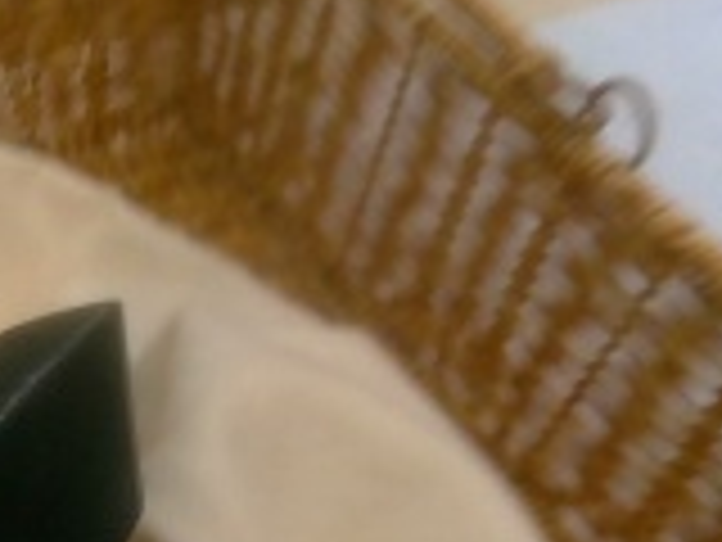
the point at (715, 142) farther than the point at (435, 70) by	0.097 metres
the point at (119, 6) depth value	0.305 metres
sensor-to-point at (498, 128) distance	0.230 metres
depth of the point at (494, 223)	0.234 metres
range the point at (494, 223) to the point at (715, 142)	0.144 metres
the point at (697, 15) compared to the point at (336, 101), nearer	the point at (336, 101)
